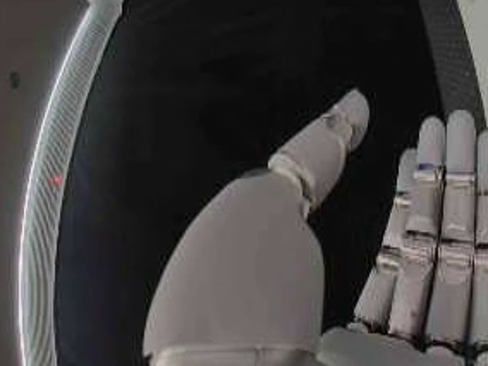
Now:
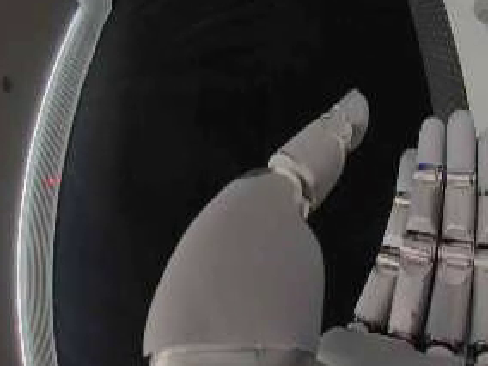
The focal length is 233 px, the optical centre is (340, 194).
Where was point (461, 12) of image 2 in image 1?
[486, 48]
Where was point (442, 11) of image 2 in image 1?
[464, 41]
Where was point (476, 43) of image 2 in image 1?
out of view
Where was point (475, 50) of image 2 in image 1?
out of view
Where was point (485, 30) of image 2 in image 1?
out of view
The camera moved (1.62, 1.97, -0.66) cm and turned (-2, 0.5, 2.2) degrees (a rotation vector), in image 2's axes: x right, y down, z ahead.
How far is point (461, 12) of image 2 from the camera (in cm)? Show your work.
Match in image 1: (486, 48)
Lens distortion: too large to triangulate
Estimated depth ≈ 19.7 cm
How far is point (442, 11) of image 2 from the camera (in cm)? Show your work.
Match in image 1: (464, 41)
Lens distortion: too large to triangulate
Estimated depth ≈ 24.2 cm
